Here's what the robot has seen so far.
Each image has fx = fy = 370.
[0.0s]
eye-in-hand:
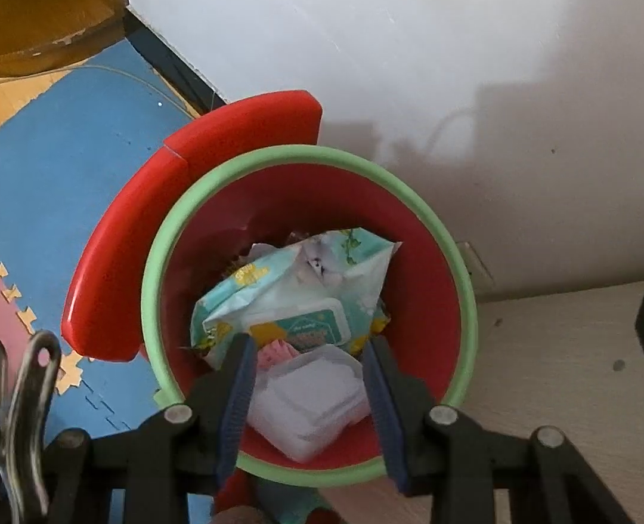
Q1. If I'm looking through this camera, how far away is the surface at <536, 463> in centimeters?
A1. 6.4

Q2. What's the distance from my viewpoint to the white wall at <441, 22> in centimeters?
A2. 27.1

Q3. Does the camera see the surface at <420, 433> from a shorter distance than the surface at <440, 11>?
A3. yes

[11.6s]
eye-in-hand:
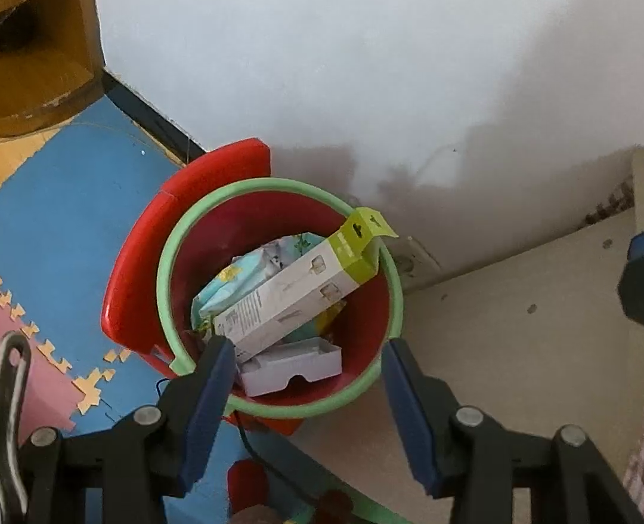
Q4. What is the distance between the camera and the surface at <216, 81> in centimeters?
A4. 55.4

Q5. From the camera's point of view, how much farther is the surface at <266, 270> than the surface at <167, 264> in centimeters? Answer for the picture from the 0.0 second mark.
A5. 7.5

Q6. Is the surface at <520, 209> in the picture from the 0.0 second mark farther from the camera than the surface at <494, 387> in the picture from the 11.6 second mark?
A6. yes

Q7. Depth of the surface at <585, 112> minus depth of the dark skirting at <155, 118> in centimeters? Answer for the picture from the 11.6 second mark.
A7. -49.3

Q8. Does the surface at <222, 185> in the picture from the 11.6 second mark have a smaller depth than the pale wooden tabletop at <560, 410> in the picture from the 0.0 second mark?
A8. no

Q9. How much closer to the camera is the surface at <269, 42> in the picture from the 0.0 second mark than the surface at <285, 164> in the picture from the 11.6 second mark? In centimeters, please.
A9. 20.6

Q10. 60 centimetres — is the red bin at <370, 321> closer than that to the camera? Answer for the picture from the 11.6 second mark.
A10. yes

